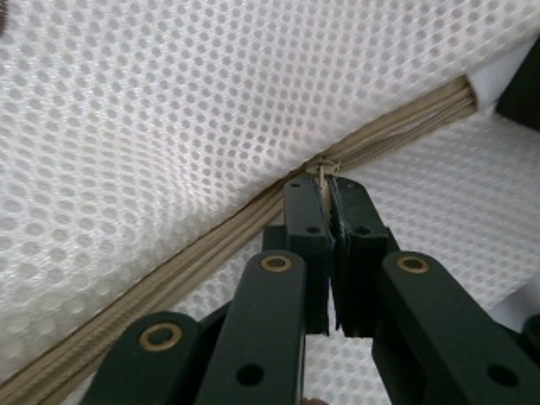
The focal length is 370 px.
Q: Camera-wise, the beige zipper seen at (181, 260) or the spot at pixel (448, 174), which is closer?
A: That would be the beige zipper seen at (181, 260).
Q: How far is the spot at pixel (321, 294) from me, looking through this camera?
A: That's 7.9 centimetres.
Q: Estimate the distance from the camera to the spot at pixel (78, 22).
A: About 11.2 centimetres from the camera.
